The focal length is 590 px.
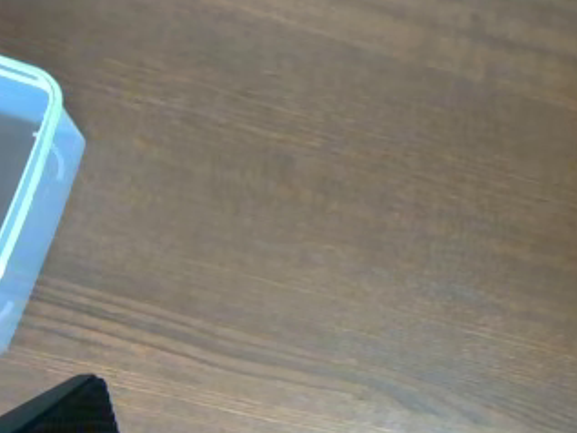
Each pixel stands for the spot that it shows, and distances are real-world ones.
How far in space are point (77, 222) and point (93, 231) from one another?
0.013 metres

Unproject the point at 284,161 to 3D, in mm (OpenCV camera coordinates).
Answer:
(-1, -44, 471)

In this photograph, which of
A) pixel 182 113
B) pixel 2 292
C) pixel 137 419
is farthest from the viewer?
pixel 182 113

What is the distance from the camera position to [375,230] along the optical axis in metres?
0.465

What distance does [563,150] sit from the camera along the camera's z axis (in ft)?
1.588

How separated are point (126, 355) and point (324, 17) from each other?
305 mm

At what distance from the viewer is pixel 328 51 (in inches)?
19.26

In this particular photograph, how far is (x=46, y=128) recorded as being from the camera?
0.367 meters

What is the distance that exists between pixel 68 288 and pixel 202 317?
95 millimetres

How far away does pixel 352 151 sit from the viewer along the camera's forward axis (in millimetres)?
475

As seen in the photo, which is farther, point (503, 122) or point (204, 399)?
point (503, 122)

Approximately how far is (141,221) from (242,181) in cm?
7.9

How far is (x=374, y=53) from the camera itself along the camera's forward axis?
49.1cm

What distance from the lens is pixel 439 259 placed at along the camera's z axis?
0.463m

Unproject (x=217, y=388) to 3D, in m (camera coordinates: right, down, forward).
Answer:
(-0.048, 0.122, 0.441)

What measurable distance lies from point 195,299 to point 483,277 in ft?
0.732

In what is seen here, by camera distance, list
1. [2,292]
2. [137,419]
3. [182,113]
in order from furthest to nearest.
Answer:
1. [182,113]
2. [137,419]
3. [2,292]

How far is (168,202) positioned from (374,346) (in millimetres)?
189

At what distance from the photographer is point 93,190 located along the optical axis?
18.17 inches

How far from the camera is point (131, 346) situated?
44.4 centimetres

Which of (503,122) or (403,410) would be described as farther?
(503,122)

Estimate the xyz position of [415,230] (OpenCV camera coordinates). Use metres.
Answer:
(0.103, 0.011, 0.466)
